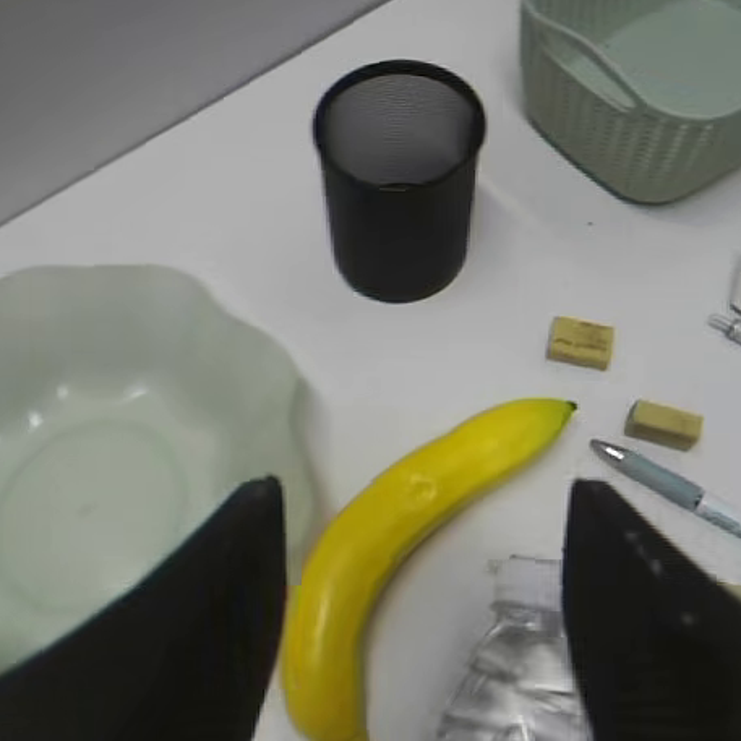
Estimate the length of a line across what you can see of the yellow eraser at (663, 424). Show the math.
Actual span ≈ 3.4 cm
Edges: (628, 415), (700, 435)
Apparent span = sqrt((700 - 628)^2 + (435 - 415)^2) = 75 px
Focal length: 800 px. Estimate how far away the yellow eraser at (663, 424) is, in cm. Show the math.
Distance from the camera = focal length * actual span / apparent span = 800 * 3.4 / 75 = 36.3 cm
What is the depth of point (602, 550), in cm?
9.9
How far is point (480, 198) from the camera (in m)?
0.475
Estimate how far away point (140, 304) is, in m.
0.394
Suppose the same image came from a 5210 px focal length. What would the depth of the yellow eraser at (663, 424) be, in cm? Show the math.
Distance from the camera = focal length * actual span / apparent span = 5210 * 3.4 / 75 = 236.2 cm
